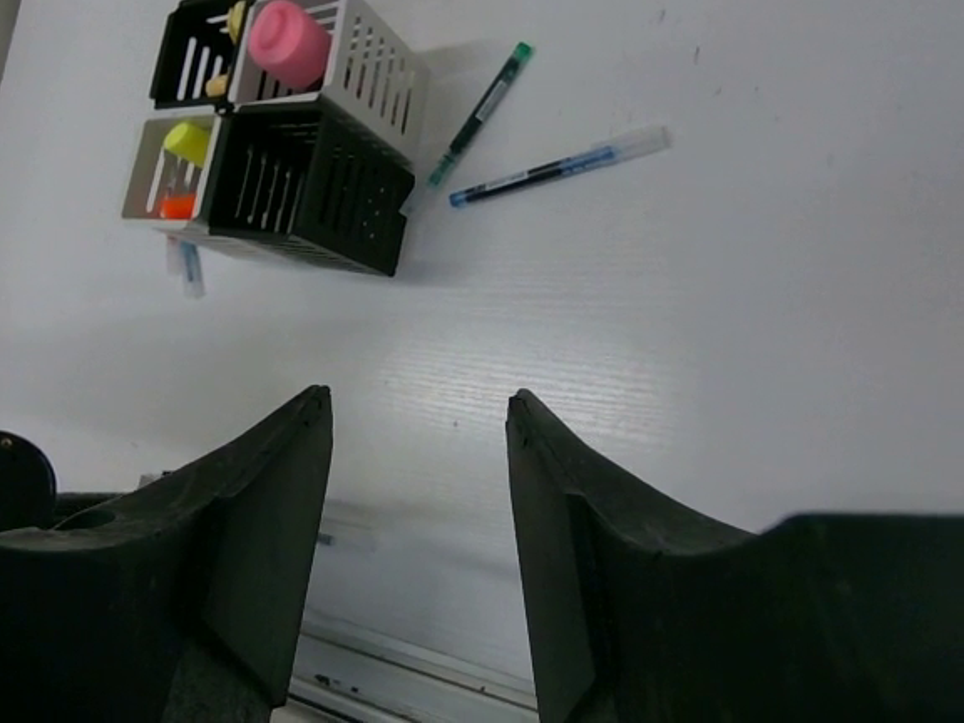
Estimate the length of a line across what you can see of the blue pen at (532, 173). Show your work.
Real span ≈ 14.3 cm
Opposite edges: (449, 198), (668, 135)
Span in the image = √((668 − 449)² + (198 − 135)²) = 228 px
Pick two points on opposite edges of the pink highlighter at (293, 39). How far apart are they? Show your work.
Real span ≈ 4.0 cm
Opposite edges: (269, 72), (311, 17)
Span in the image = √((311 − 269)² + (72 − 17)²) = 69 px
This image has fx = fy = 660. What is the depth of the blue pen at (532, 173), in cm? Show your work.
Distance = focal length × real span ÷ span in the image = 660 × 14.3 ÷ 228 = 41.4 cm
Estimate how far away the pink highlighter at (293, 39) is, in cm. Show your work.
Distance = focal length × real span ÷ span in the image = 660 × 4.0 ÷ 69 = 38.3 cm
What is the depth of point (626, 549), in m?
0.061
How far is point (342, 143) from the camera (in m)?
0.393
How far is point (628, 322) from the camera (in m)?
0.376
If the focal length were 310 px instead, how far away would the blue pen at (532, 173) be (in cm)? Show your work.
Distance = focal length × real span ÷ span in the image = 310 × 14.3 ÷ 228 = 19.4 cm
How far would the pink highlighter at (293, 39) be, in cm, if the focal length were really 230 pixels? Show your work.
Distance = focal length × real span ÷ span in the image = 230 × 4.0 ÷ 69 = 13.3 cm
